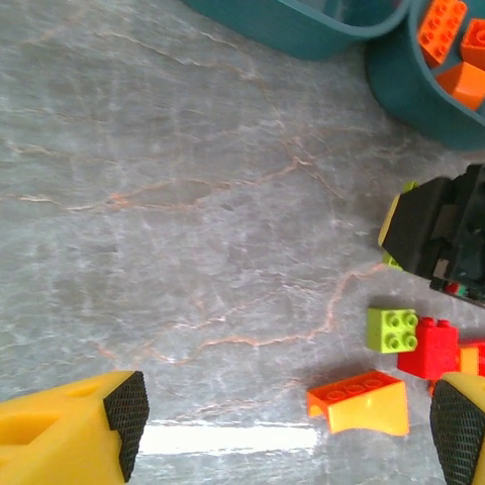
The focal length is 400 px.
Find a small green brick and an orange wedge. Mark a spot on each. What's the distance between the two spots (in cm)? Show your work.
Small green brick: at (392, 329), depth ≈ 29.5 cm
Orange wedge: at (362, 400), depth ≈ 26.7 cm
Difference in the image plane ≈ 5.0 cm
Depth difference = 29.5 − 26.7 = 2.8 cm
Total distance = √(difference in the image plane² + depth difference²) = √(5.0² + 2.8²) = 5.7 cm
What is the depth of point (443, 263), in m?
0.203
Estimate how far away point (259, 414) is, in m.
0.269
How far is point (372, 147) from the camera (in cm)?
31.6
